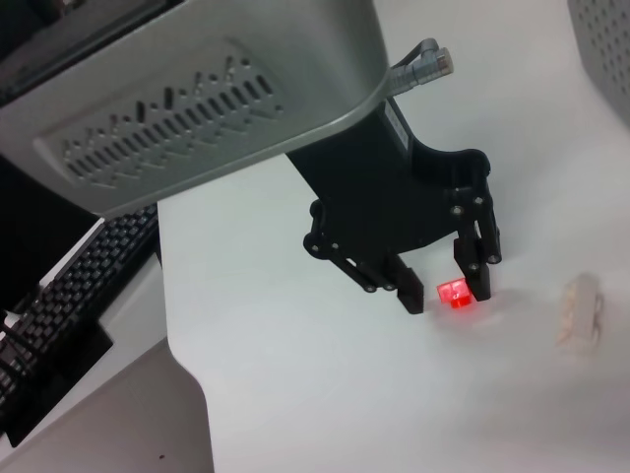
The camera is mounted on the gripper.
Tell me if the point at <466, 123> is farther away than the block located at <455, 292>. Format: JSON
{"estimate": true}
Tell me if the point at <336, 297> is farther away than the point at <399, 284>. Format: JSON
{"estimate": true}
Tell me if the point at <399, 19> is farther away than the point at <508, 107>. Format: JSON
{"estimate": true}
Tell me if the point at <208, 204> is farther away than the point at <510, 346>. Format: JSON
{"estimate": true}
